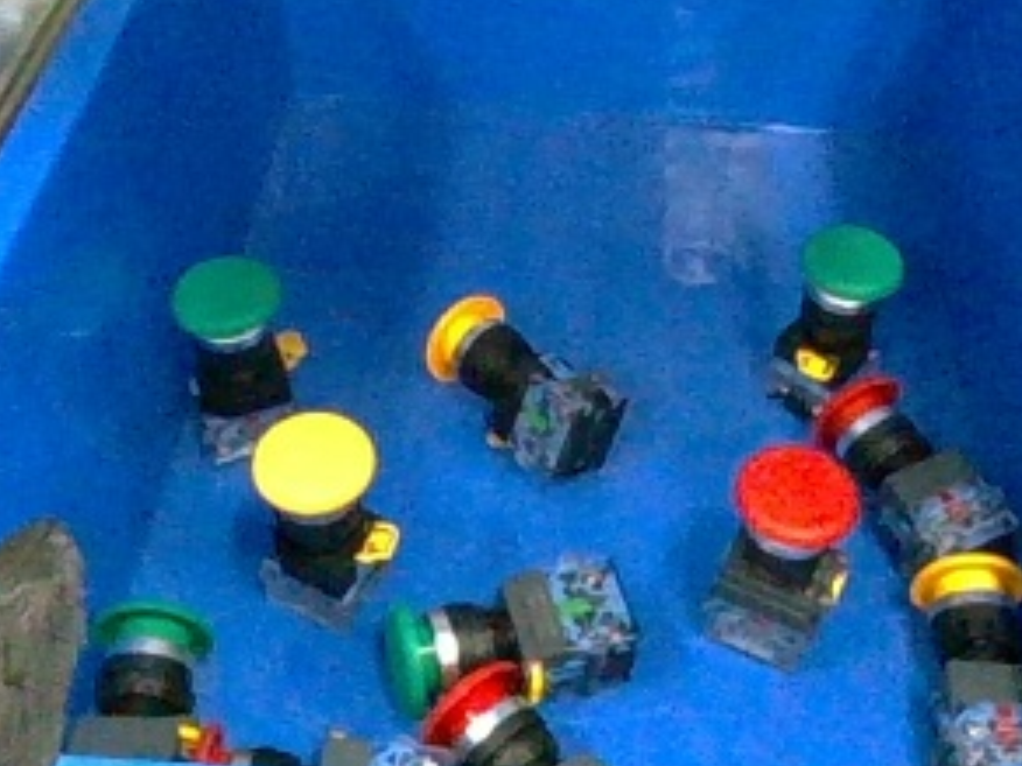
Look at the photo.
> A person stands in front of the camera, facing it. Which of their hands, right or left, is farther from the red button at column 799, row 501?
right
> Counting objects from the left edge of the photo, would the red button at column 799, row 501 be counted before the yellow button at column 316, row 463?
no
> Would a gripper entering from the right border of the photo reach the yellow button at column 316, row 463 sooner than one entering from the left border?
no
